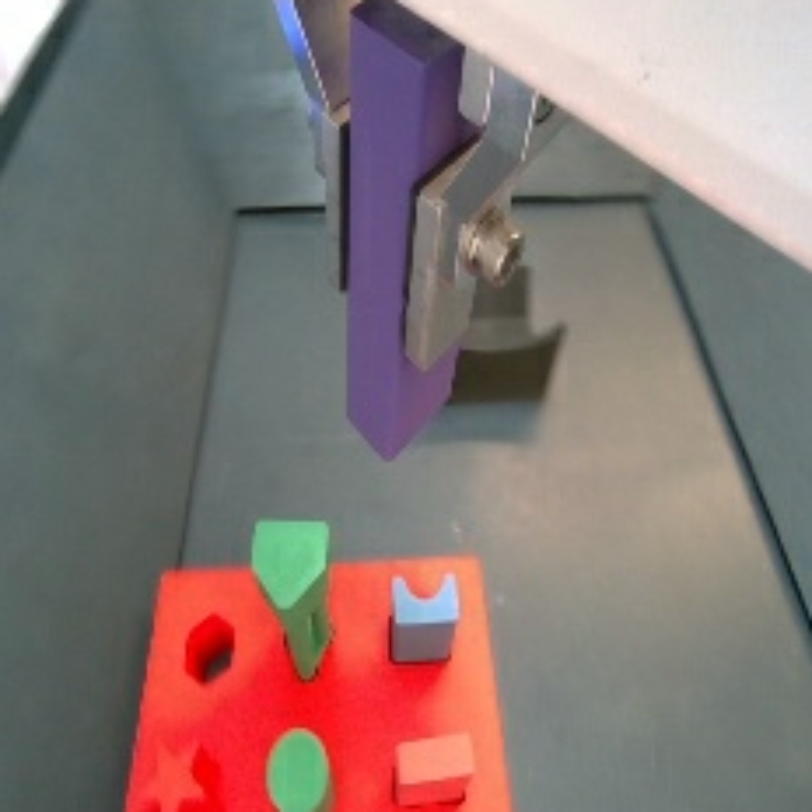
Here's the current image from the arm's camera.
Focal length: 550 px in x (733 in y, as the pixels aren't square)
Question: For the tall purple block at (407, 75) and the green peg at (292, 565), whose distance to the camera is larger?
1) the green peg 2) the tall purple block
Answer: 1

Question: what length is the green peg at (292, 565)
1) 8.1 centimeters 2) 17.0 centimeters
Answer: 1

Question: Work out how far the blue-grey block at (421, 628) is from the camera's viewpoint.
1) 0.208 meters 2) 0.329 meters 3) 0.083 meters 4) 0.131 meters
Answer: 2

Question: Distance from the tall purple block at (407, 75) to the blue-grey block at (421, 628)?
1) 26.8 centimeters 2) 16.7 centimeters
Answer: 1

